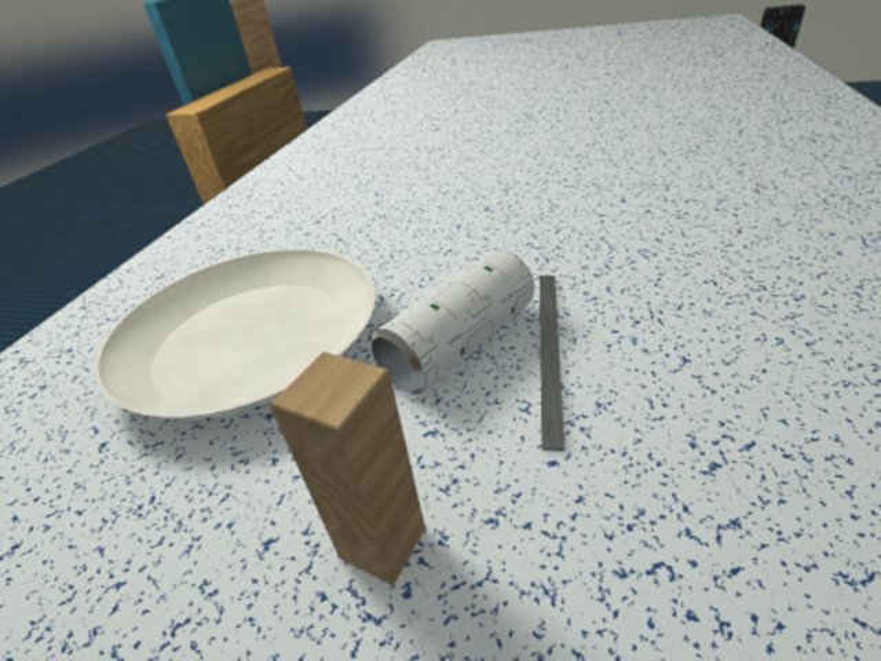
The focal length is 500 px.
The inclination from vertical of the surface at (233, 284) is 54°.
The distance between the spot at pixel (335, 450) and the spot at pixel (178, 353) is 29.2 cm.
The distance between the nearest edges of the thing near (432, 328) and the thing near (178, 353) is 1.6 cm.
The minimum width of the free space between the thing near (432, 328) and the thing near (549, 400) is 1.1 cm.
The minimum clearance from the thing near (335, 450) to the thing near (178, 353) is 9.6 cm.
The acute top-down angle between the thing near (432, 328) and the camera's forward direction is 48°.
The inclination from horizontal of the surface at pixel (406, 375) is 90°.
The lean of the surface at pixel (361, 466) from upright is 0°.
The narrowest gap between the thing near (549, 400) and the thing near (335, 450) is 8.5 cm.
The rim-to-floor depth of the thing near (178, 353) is 2.5 cm.
